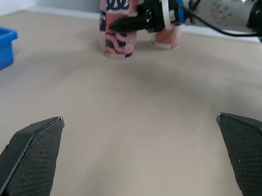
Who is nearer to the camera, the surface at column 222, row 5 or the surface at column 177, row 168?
The surface at column 177, row 168
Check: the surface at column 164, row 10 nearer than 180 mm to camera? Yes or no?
No
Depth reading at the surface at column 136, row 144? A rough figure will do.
252 mm
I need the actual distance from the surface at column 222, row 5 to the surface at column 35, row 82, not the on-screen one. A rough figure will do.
320 mm
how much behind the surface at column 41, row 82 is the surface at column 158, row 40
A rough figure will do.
158 mm
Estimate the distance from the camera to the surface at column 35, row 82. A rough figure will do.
354 mm
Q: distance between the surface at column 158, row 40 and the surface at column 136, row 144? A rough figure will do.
322 mm
